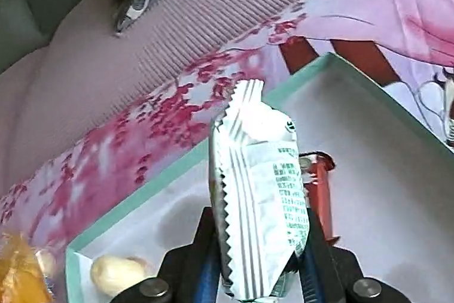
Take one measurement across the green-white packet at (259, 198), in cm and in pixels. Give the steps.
Actual size ≈ 2.6 cm
Opposite edges: (212, 205), (303, 192)
Size in pixels = sqrt((303 - 212)^2 + (205 - 192)^2) = 92 px
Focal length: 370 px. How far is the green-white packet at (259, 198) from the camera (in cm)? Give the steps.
Depth = focal length * actual size / size in pixels = 370 * 2.6 / 92 = 10.5 cm
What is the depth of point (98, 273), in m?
0.247
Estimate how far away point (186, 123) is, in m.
0.355
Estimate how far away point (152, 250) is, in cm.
28.5
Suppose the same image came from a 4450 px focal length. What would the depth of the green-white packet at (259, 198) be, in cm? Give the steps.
Depth = focal length * actual size / size in pixels = 4450 * 2.6 / 92 = 125.8 cm
